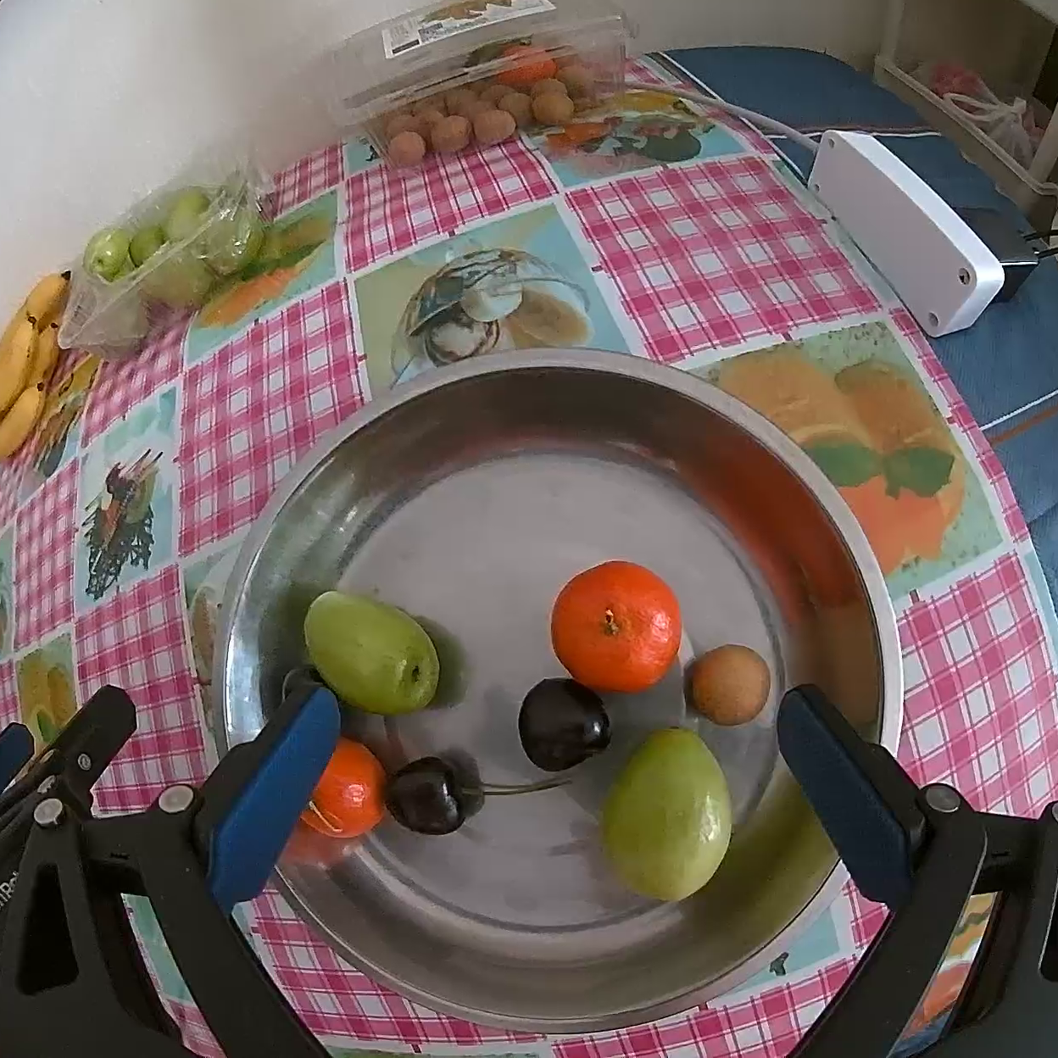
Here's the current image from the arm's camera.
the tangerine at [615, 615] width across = 0.038 metres.
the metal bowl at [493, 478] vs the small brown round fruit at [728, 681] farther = The metal bowl.
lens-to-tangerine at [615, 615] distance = 0.142 metres.
